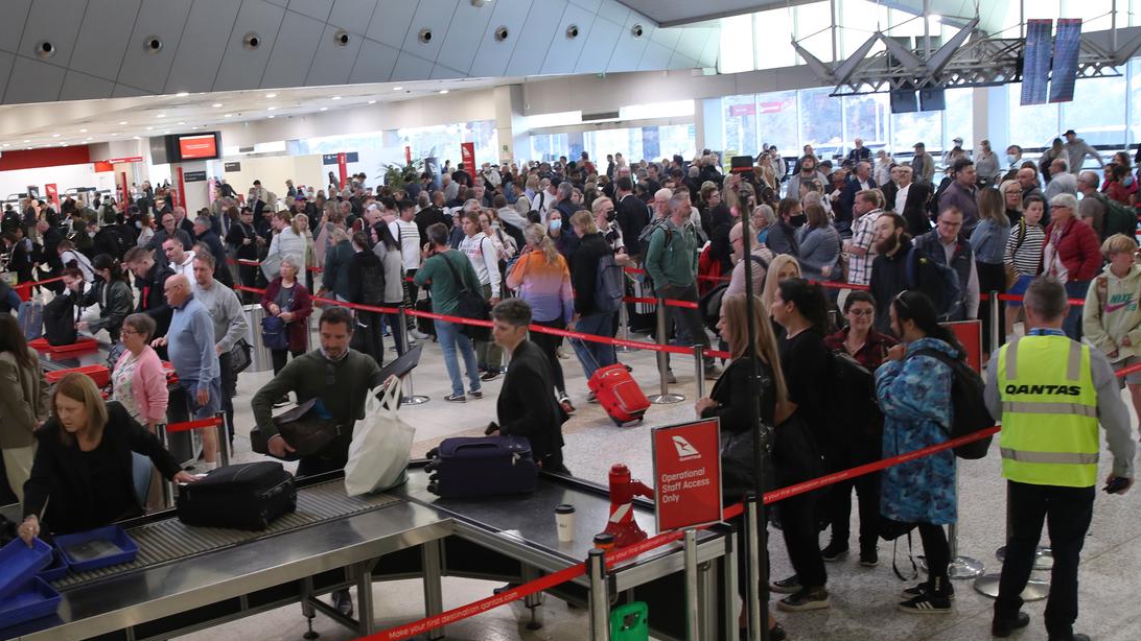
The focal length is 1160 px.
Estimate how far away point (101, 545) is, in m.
4.629
